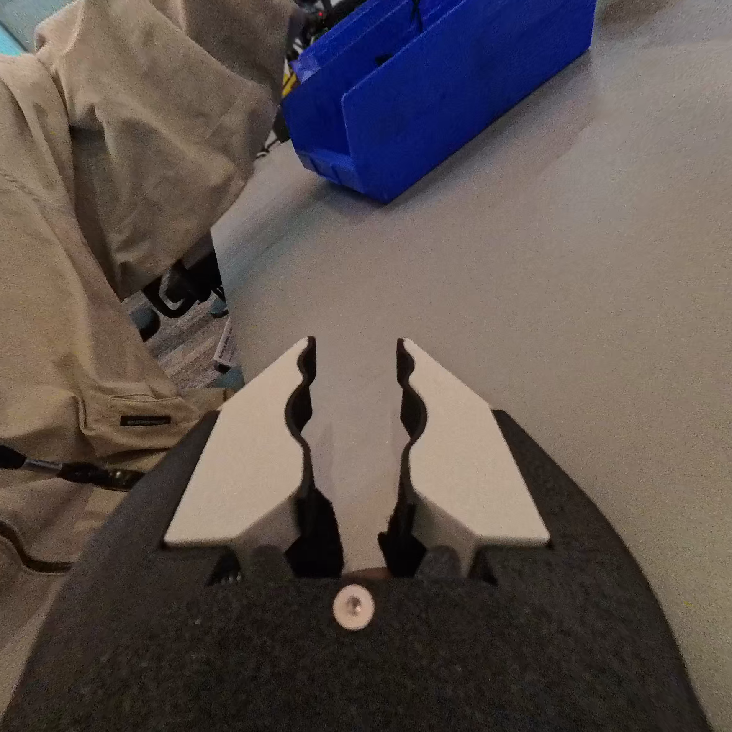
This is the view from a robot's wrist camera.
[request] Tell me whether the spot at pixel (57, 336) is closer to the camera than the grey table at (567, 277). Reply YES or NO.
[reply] NO.
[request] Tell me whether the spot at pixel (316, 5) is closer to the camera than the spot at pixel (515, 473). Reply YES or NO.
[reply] NO.
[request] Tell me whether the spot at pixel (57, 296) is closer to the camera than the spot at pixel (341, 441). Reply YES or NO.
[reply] NO.
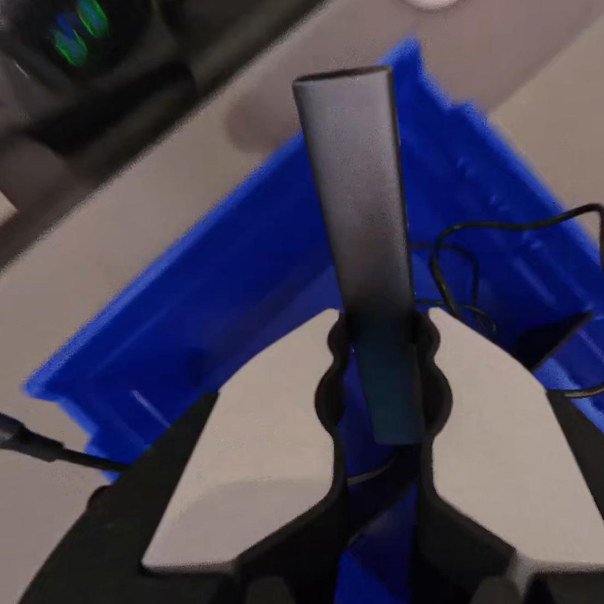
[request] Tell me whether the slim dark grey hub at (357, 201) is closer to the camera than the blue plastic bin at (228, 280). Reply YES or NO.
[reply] YES.
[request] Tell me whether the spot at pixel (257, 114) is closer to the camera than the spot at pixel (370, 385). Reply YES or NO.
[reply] NO.
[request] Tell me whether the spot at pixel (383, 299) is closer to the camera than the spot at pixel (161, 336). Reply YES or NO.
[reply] YES.
